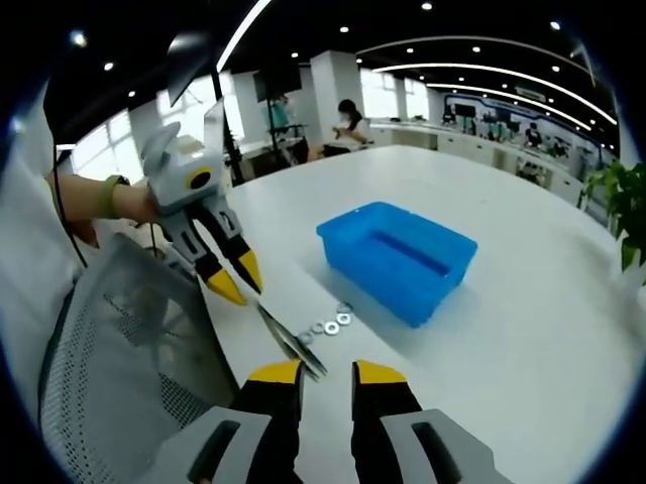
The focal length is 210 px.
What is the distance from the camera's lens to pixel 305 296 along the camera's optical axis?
24.6 centimetres

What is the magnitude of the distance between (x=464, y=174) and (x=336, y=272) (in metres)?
0.643

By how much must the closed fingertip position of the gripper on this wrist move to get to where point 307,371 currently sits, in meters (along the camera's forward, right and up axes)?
(0.046, -0.021, -0.040)

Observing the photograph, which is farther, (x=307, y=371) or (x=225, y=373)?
(x=225, y=373)

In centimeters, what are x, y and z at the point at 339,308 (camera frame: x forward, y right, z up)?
(22.6, 1.5, -5.4)

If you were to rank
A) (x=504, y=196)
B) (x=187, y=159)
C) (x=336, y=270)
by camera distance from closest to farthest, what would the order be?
(x=187, y=159), (x=336, y=270), (x=504, y=196)

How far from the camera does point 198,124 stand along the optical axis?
281.9 centimetres

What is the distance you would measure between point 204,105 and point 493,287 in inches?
178.25

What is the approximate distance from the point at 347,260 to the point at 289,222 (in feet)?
0.663

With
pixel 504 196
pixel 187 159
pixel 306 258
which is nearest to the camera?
pixel 187 159

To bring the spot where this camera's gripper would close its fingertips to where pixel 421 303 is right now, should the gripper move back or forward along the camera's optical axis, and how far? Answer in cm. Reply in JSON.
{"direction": "forward", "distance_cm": 4.1}

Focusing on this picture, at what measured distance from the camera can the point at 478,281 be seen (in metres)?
0.225

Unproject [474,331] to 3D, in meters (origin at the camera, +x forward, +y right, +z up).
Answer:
(0.174, 0.156, -0.077)

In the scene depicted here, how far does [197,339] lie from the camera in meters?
0.215

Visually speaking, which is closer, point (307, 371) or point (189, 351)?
point (307, 371)

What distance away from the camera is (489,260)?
9.92 inches

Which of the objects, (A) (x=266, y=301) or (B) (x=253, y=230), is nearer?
(A) (x=266, y=301)

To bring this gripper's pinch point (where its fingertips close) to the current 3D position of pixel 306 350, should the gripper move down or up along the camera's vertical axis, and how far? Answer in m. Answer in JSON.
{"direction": "down", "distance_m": 0.026}

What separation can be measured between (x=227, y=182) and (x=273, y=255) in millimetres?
438

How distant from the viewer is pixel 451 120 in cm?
404.8

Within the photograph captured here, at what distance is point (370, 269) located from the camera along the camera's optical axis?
21.0cm

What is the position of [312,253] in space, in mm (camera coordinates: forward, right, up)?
(311, -20, 6)

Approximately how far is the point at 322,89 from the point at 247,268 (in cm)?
431.1

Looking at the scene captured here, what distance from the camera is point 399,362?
168 millimetres

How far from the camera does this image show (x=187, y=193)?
0.158 metres

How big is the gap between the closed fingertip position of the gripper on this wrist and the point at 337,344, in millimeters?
71

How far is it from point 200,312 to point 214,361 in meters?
0.078
